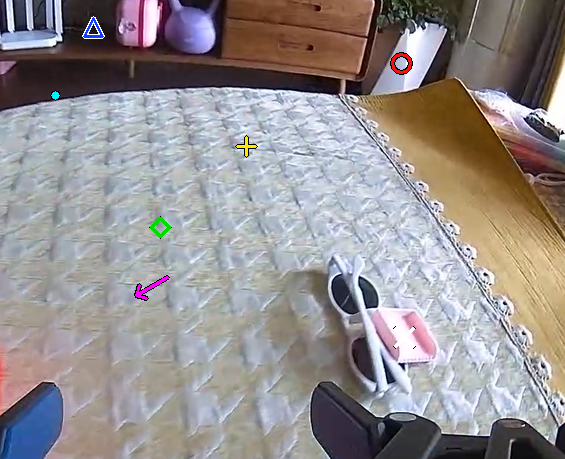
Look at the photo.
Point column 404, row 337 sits 347 millimetres from the camera.
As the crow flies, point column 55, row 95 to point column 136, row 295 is 1537 millimetres.
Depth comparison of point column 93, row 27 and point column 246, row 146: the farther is point column 93, row 27.
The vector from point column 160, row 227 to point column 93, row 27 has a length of 1650 millimetres.
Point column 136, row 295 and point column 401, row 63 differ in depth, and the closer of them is point column 136, row 295.
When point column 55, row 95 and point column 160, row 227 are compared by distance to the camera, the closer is point column 160, row 227.
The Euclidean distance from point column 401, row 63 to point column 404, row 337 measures 1583 millimetres.
